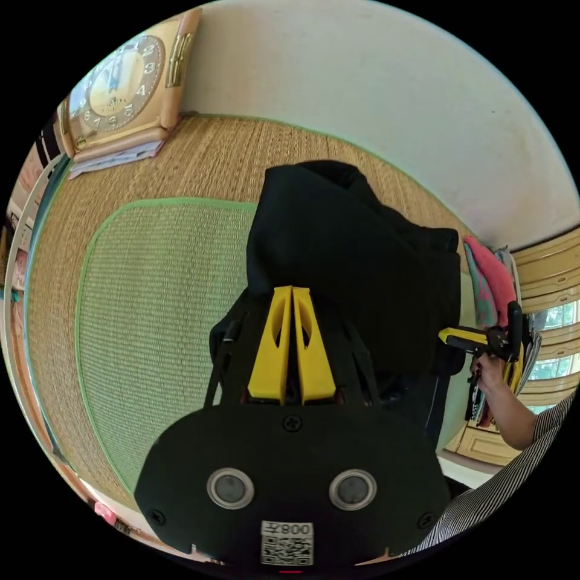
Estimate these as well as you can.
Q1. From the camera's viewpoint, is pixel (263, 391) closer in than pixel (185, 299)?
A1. yes

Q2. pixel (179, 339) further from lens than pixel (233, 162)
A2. no

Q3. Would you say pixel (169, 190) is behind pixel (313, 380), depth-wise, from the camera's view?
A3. yes

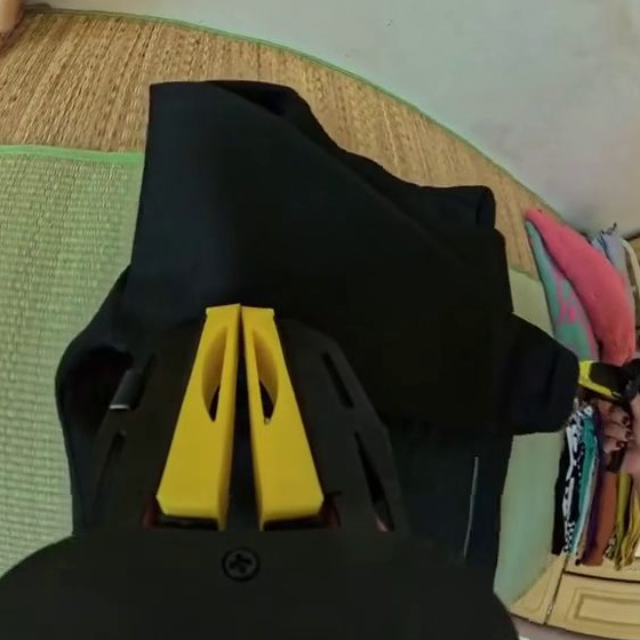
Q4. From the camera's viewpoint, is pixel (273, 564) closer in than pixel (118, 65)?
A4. yes

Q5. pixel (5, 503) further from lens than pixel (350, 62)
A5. no

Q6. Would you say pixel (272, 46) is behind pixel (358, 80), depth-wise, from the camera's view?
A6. no

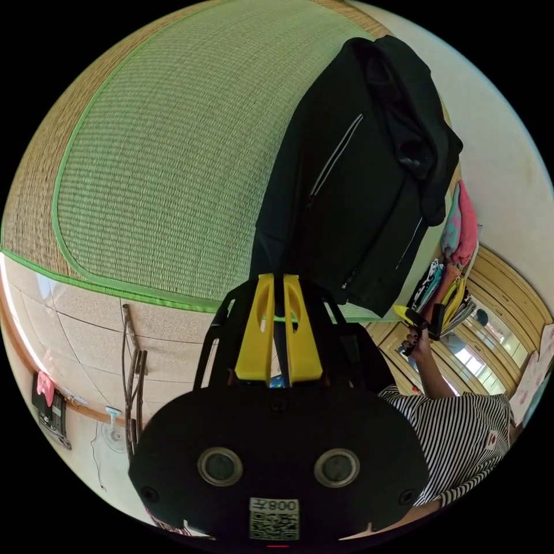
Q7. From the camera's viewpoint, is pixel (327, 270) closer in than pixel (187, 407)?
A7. no

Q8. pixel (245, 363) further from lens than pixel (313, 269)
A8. no

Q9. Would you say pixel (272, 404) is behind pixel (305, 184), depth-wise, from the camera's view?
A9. no

